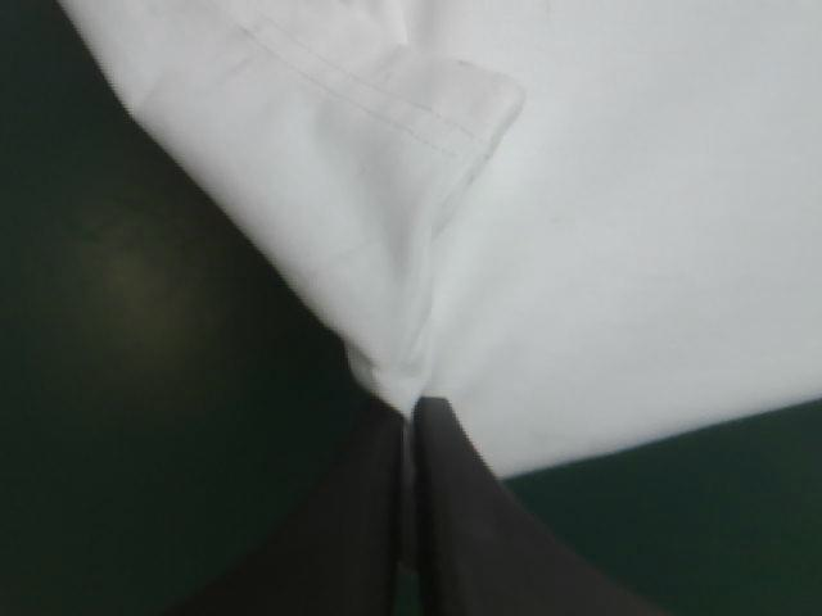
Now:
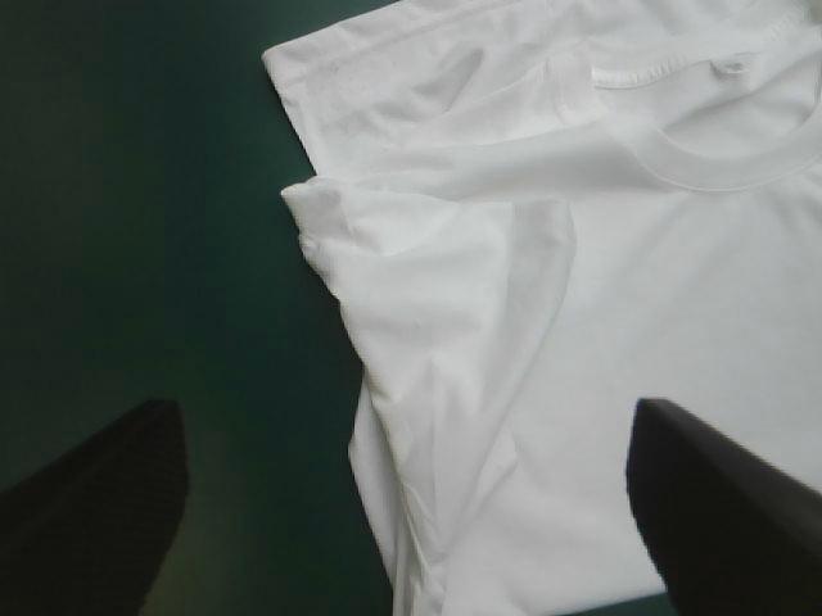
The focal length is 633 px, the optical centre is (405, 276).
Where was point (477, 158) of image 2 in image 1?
out of view
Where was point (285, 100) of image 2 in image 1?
out of view
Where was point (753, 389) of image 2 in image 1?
out of view
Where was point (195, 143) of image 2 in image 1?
out of view
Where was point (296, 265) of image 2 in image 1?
out of view
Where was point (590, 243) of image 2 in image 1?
out of view
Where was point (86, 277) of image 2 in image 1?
out of view
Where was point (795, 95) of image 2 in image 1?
out of view
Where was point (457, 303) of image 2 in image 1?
out of view
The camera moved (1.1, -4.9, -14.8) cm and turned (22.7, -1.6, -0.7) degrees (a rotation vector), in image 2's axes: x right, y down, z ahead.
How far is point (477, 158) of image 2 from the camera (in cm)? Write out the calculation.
Match in image 1: out of view, so can't triangulate
Depth ≈ 34.2 cm
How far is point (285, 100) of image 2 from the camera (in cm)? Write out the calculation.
Match in image 1: out of view, so can't triangulate
Depth ≈ 35.8 cm
